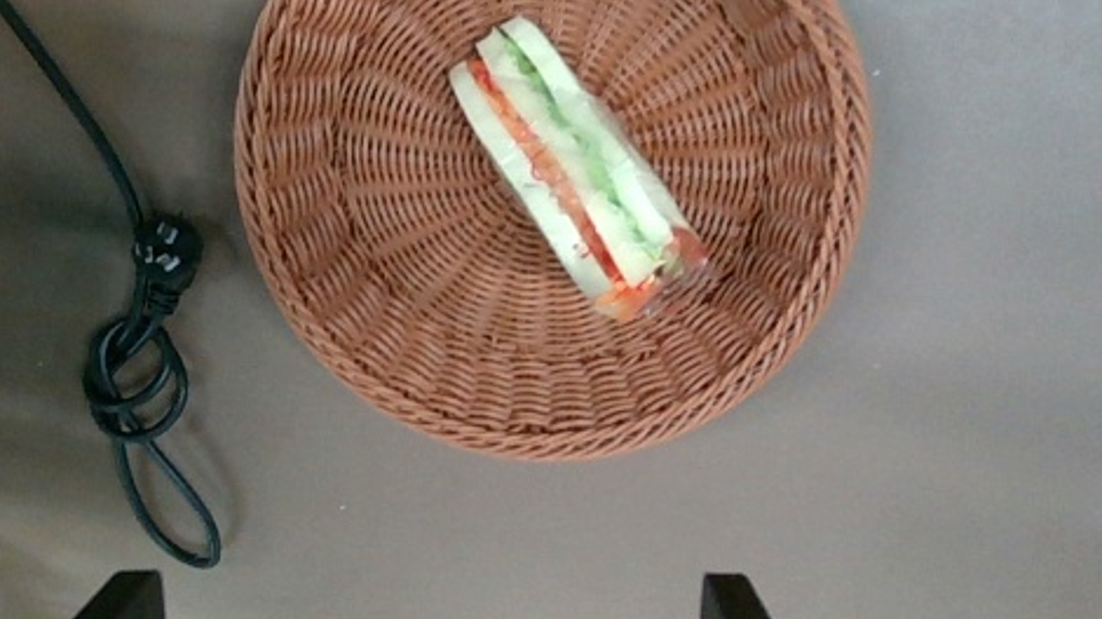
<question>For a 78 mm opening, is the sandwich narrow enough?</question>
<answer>yes</answer>
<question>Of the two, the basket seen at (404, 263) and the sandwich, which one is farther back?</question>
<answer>the basket</answer>
